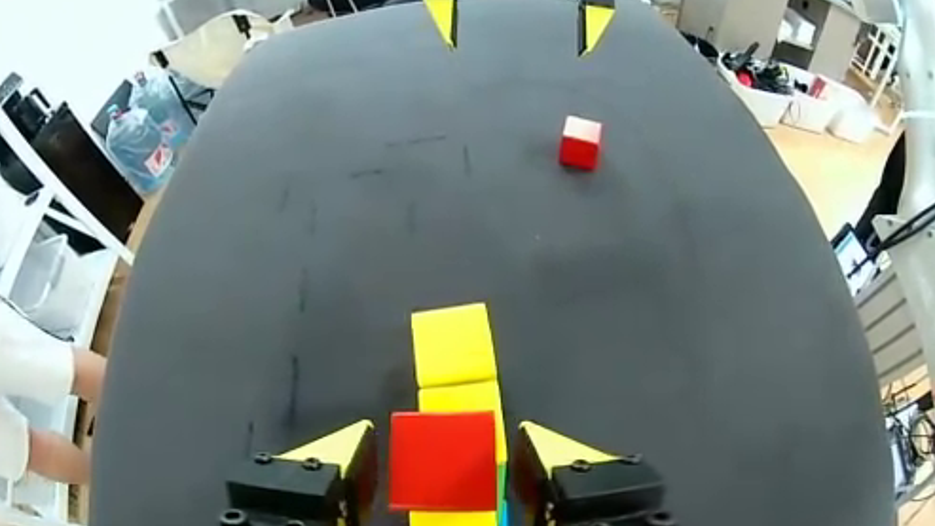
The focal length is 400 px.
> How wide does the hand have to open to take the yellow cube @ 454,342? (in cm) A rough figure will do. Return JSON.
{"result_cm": 3}
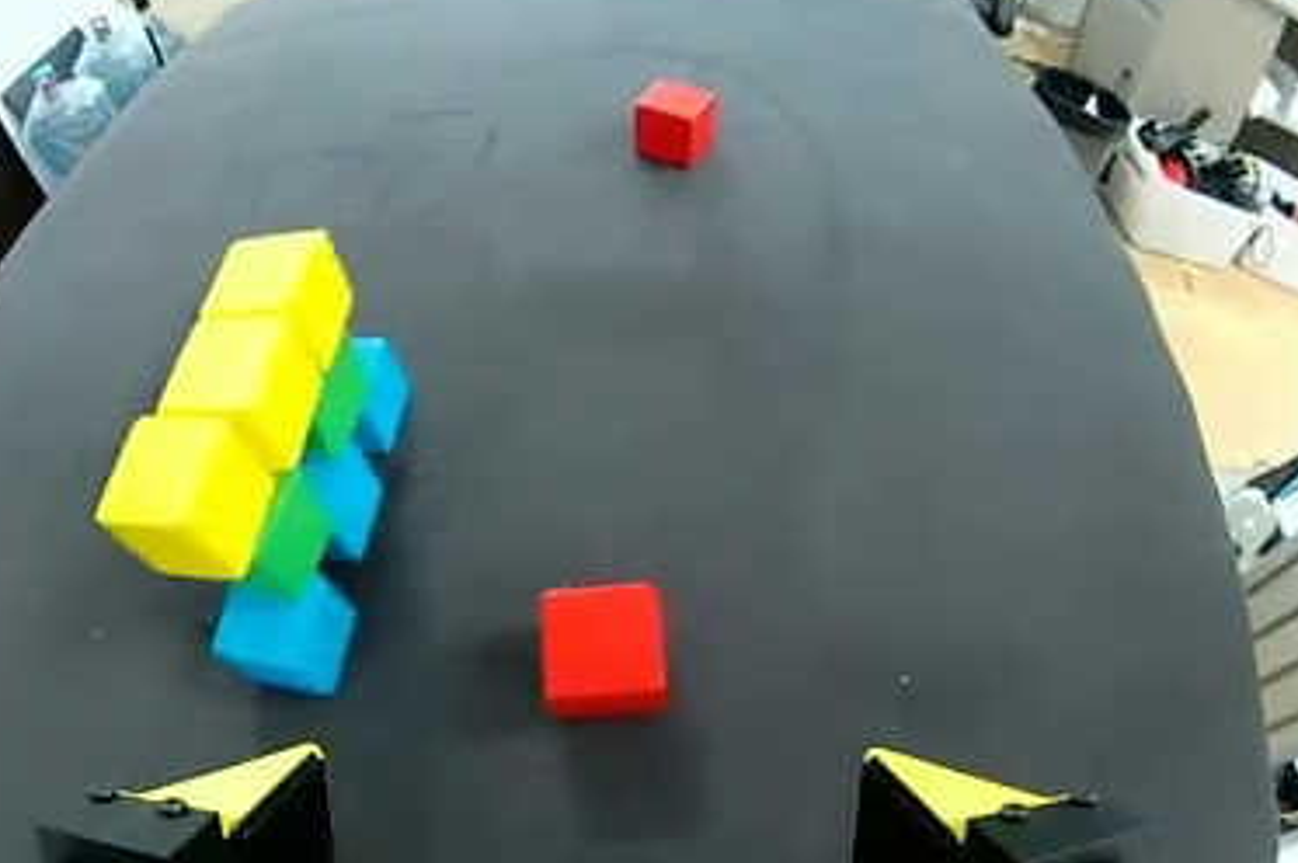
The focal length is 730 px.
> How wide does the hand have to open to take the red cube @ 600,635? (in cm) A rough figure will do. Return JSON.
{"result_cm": 3}
